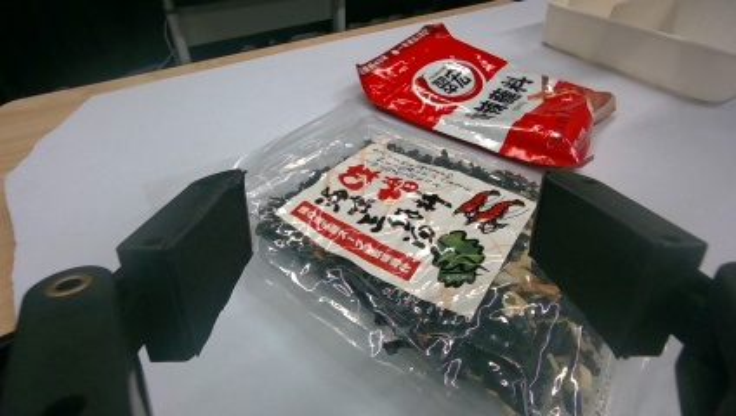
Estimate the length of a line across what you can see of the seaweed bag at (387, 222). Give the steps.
Physical span ≈ 24.4 cm
Opposite edges: (266, 148), (612, 360)
Apparent span = √((612 - 266)² + (360 - 148)²) = 406 px
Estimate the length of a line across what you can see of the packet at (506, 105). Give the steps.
Physical span ≈ 20.6 cm
Opposite edges: (382, 55), (588, 139)
Apparent span = √((588 - 382)² + (139 - 55)²) = 222 px
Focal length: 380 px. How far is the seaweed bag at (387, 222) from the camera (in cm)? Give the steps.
Depth = focal length × physical span / apparent span = 380 × 24.4 / 406 = 22.8 cm
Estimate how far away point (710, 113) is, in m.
0.360
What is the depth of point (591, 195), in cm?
8.8
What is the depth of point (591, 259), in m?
0.085
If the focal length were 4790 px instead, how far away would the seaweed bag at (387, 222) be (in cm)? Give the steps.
Depth = focal length × physical span / apparent span = 4790 × 24.4 / 406 = 287.9 cm
